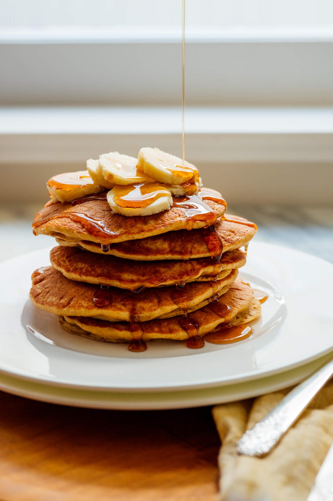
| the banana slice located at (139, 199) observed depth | 39.2 cm |
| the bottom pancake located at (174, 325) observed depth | 39.2 cm |
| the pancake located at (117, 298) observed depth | 39.7 cm |
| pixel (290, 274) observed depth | 46.5 cm |
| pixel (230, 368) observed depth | 35.7 cm |
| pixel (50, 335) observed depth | 39.8 cm |
